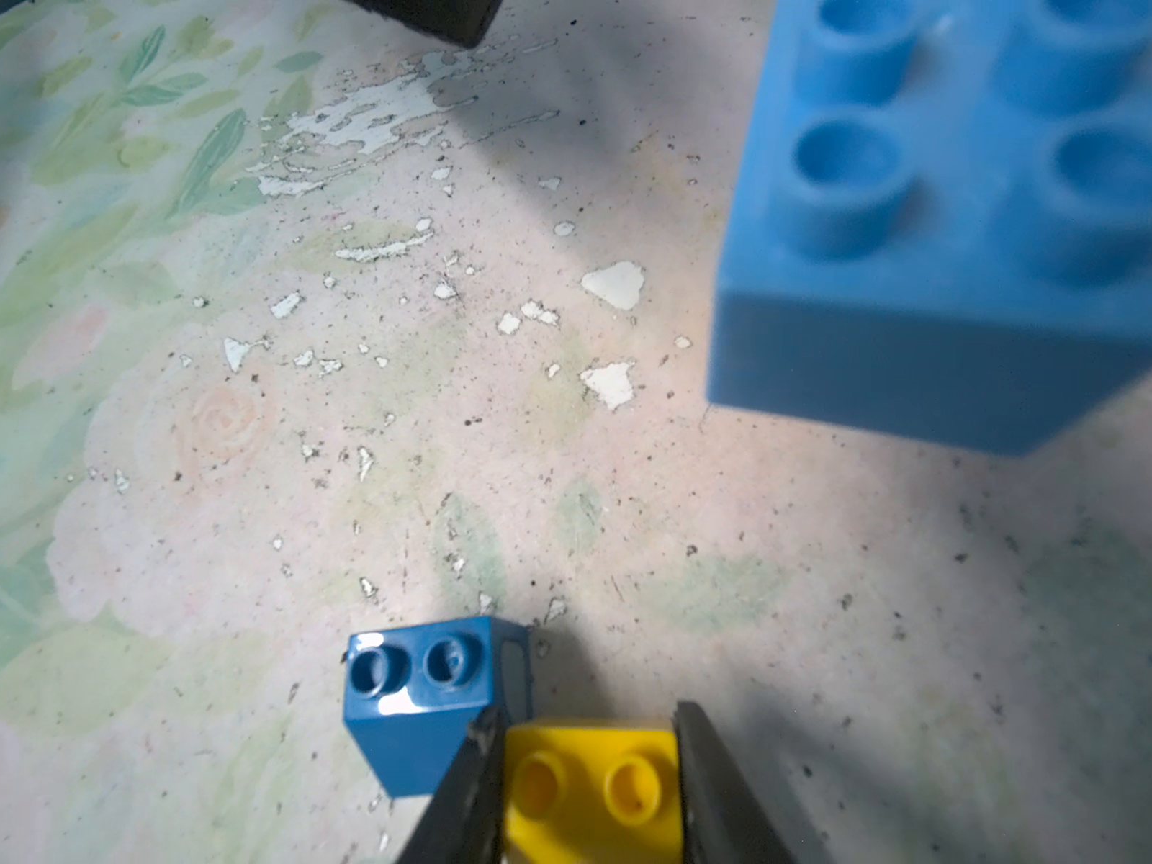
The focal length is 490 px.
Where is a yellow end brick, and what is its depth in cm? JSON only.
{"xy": [593, 796], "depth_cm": 7.1}
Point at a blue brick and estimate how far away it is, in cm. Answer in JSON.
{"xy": [425, 673], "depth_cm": 9.5}
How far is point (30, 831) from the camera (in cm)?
12.9
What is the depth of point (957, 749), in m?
0.102
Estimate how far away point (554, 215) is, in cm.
18.0
